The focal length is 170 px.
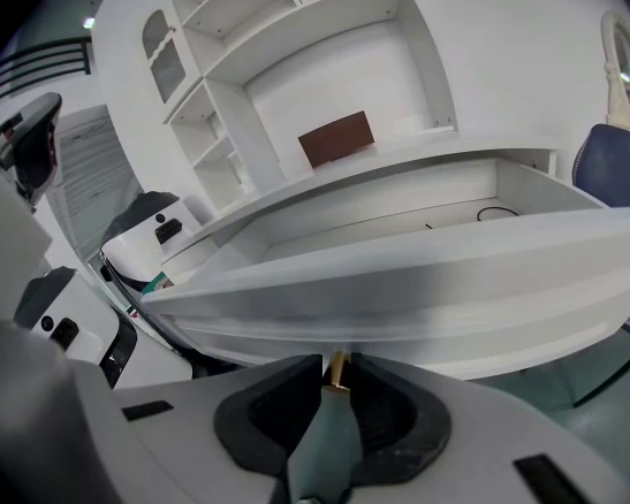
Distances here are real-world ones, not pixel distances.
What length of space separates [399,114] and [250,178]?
61.6 centimetres

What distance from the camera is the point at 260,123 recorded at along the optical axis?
69.5 centimetres

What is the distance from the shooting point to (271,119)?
68.7cm

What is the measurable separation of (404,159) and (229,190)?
86.8 centimetres

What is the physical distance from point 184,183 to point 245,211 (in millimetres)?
1146

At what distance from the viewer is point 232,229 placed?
14.62 inches

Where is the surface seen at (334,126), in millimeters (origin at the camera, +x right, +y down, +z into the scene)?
(45, -342, 419)

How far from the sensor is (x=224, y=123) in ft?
1.692

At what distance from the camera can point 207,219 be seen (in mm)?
1135

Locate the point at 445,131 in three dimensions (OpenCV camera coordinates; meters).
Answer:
(0.339, -0.340, 0.349)

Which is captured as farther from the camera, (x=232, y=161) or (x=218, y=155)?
(x=232, y=161)

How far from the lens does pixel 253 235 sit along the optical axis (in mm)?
403

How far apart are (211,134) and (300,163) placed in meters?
0.498

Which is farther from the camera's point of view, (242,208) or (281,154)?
(281,154)

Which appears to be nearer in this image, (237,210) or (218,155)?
(237,210)

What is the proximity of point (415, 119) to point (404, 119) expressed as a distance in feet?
0.130

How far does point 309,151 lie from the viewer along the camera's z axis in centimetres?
45.6

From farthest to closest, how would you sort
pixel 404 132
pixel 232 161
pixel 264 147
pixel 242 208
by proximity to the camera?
pixel 232 161 > pixel 264 147 > pixel 404 132 > pixel 242 208

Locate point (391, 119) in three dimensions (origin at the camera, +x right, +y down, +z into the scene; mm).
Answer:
(276, -523, 552)

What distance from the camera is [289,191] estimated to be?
8.90 inches

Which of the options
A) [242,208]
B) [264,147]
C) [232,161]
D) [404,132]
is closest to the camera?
[242,208]

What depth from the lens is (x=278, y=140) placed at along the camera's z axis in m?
0.739

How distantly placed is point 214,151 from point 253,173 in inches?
8.39
